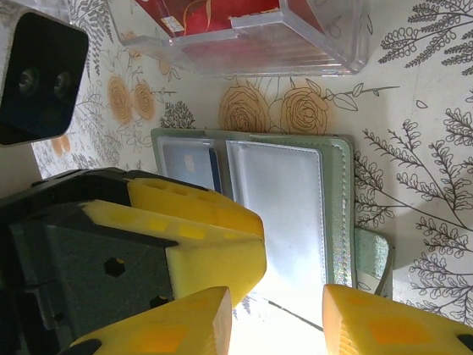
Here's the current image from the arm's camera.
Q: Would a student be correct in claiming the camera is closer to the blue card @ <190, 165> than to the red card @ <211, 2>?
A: No.
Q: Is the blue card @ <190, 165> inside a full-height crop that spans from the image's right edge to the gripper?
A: No.
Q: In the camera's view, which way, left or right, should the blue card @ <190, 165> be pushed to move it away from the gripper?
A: Left.
